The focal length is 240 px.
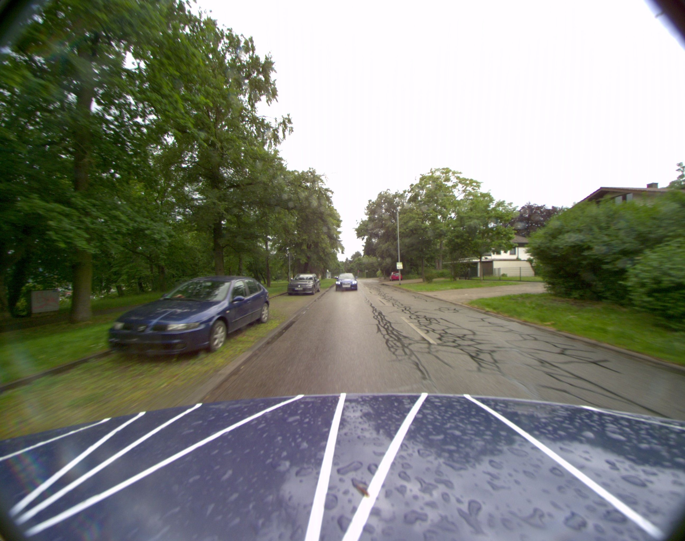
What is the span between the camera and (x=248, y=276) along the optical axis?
226 feet

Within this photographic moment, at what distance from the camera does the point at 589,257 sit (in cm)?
763

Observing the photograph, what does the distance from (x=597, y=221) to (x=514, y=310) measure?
13.0ft

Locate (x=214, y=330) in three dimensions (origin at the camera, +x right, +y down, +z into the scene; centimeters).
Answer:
(-249, 111, 463)

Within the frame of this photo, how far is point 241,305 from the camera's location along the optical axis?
5.66 m

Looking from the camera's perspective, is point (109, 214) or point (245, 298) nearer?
point (245, 298)

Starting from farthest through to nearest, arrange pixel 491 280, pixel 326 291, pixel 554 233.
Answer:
pixel 491 280
pixel 326 291
pixel 554 233

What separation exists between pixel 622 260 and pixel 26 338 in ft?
62.2

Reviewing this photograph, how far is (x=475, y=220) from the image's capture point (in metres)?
20.0

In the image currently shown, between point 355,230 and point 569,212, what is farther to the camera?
point 355,230

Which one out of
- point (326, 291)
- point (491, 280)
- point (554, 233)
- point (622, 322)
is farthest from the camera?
point (491, 280)

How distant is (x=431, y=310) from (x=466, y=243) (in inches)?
638

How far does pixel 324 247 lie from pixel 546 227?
80.5ft

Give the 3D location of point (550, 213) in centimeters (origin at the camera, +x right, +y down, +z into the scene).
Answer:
(4590, -1337, 5351)

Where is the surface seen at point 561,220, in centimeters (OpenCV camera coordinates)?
(903, -219, 998)

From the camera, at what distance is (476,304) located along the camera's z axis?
10.8 meters

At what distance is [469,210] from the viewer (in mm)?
22458

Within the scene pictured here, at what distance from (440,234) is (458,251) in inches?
118

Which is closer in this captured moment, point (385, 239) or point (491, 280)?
point (491, 280)

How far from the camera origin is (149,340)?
12.8 ft

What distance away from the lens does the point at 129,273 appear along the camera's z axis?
2175cm

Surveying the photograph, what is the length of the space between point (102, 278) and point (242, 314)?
54.0ft

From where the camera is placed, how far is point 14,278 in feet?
43.4
